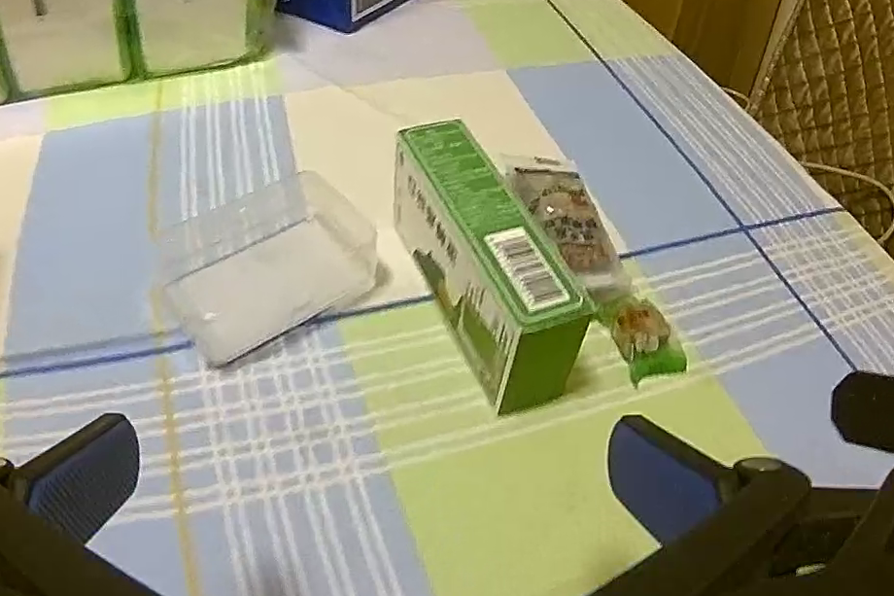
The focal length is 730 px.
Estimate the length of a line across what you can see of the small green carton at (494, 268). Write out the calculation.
True span ≈ 12.7 cm
Edge pixels: (415, 126), (563, 392)
Span in pixels = √((563 - 415)² + (392 - 126)²) = 304 px
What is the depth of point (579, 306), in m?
0.24
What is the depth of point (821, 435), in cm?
26.4
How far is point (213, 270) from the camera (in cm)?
32.3
